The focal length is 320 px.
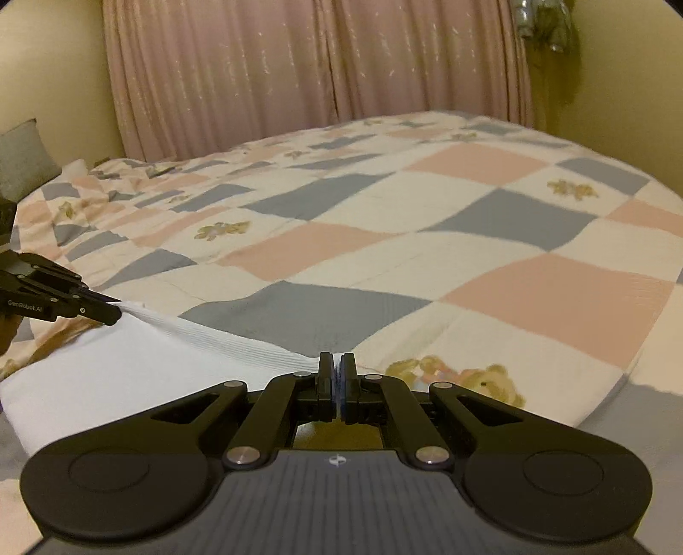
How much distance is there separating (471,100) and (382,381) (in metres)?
2.12

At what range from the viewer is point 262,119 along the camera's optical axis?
1.73 meters

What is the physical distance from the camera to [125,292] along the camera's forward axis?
0.31m

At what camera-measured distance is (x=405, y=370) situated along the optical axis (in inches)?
6.61

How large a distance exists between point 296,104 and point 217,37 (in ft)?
2.40

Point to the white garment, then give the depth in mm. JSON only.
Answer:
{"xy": [128, 371], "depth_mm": 177}

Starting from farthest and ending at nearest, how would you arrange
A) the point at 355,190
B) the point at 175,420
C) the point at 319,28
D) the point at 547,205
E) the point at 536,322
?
the point at 319,28
the point at 355,190
the point at 547,205
the point at 536,322
the point at 175,420

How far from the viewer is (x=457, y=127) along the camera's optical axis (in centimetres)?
91.5

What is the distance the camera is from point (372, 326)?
0.20 meters

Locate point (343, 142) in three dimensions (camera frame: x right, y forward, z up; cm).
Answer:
(0.5, 90.2, 46.0)

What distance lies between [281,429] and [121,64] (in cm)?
255.9

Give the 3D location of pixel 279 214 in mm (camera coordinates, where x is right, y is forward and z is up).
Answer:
(-87, 429, 108)

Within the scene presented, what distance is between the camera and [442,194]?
374mm

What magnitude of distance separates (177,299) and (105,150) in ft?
7.28

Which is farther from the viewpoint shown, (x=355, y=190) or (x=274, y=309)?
(x=355, y=190)

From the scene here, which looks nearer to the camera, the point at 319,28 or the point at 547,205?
the point at 547,205

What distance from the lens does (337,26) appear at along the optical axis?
135.9cm

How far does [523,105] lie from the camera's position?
1561mm
